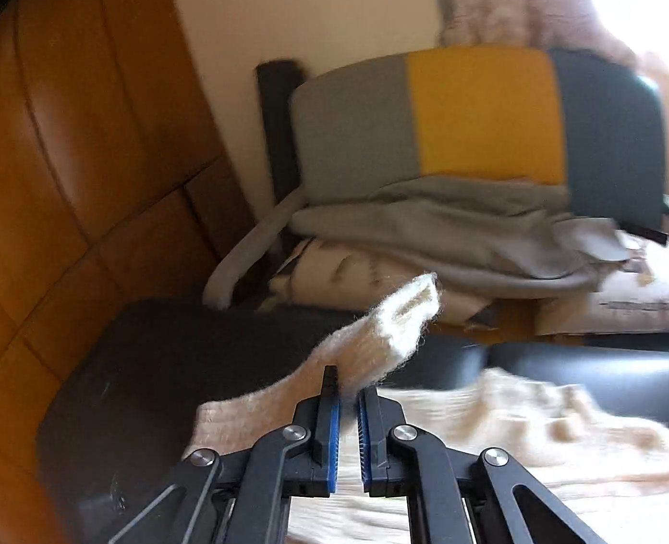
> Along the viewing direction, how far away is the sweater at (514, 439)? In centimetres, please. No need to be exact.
The sweater at (514, 439) sits about 19 cm away.
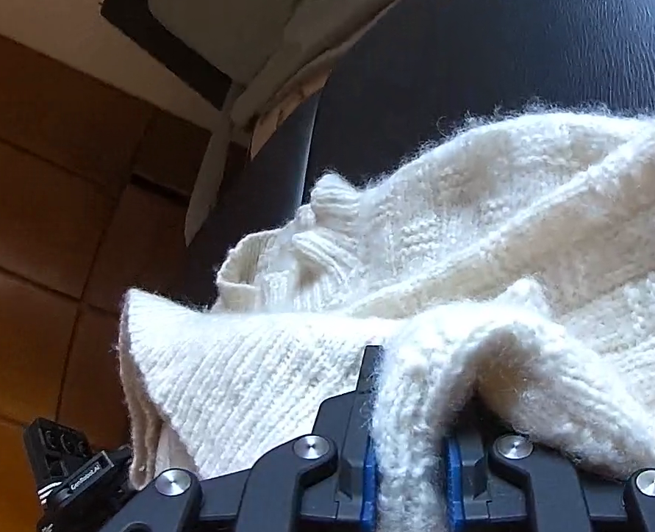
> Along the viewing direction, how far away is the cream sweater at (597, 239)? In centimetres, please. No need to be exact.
The cream sweater at (597, 239) sits about 10 cm away.
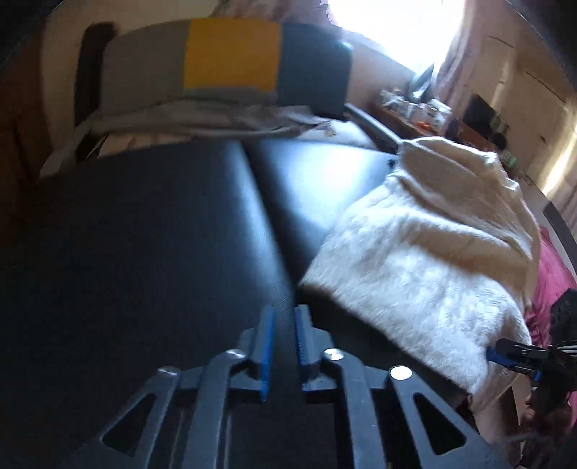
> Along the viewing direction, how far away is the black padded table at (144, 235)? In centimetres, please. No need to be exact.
The black padded table at (144, 235) sits about 22 cm away.
